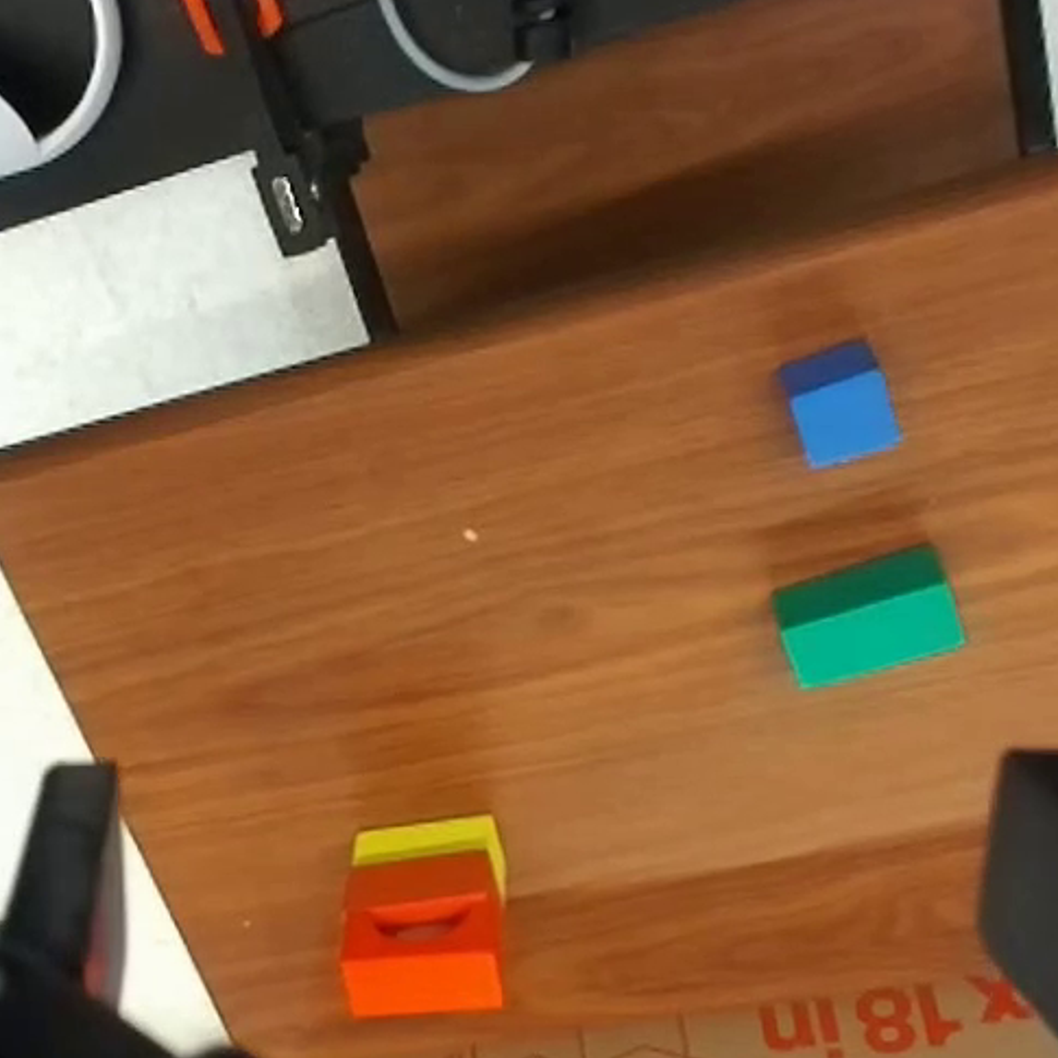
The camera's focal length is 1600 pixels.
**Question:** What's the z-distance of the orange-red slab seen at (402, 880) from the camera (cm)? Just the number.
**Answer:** 69.2

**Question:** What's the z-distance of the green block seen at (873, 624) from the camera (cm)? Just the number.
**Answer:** 59.0

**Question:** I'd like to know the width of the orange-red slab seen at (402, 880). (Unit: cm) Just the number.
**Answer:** 6.7

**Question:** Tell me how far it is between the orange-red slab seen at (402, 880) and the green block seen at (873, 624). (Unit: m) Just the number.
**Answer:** 0.224

